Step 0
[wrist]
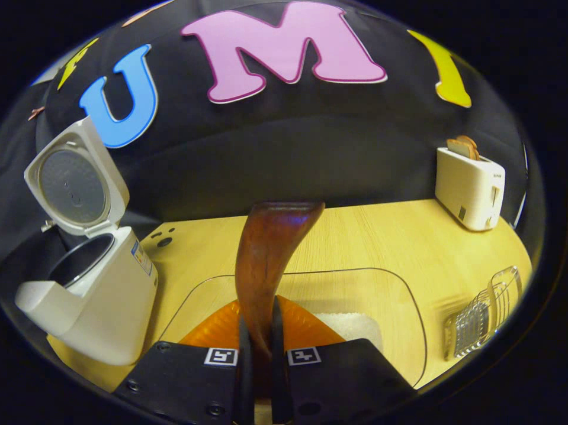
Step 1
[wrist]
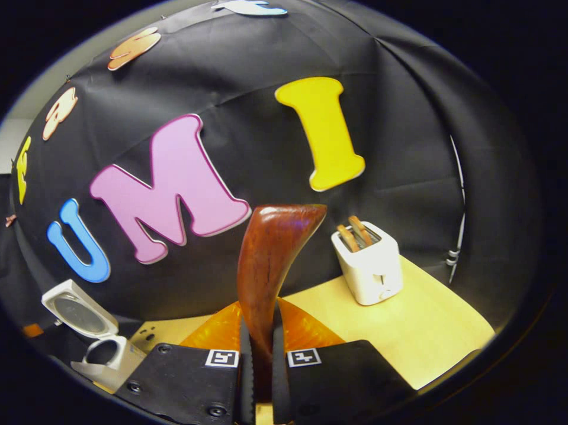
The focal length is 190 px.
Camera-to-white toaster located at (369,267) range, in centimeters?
Roughly 34.4cm
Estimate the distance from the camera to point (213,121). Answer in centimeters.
Roughly 34.7cm
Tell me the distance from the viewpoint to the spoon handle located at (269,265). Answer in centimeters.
Roughly 8.2cm
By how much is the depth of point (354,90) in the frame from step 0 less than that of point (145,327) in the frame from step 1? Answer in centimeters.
26.2cm
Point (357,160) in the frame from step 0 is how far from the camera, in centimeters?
Roughly 39.4cm
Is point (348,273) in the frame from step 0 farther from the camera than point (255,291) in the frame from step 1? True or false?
True
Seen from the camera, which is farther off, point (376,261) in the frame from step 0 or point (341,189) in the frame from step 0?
Point (341,189) in the frame from step 0
